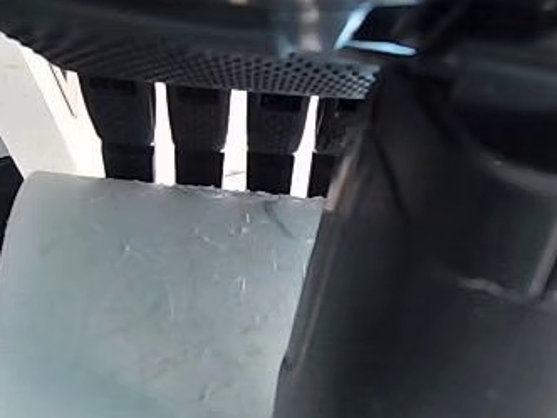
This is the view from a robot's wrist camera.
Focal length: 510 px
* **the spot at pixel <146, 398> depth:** 9.7 centimeters
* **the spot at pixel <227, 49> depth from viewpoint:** 6.1 centimeters
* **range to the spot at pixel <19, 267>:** 9.7 centimeters
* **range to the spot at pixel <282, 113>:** 11.2 centimeters
